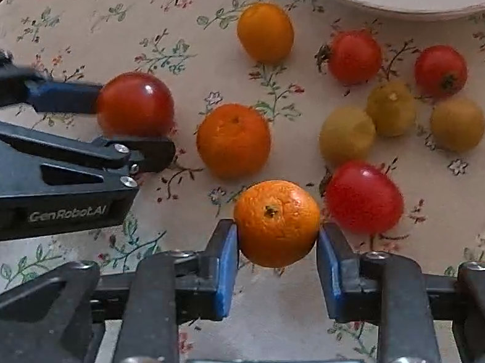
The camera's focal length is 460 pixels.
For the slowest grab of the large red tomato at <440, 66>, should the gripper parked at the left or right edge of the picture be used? left
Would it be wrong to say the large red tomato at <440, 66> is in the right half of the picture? no
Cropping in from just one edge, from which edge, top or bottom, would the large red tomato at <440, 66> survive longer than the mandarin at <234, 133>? bottom
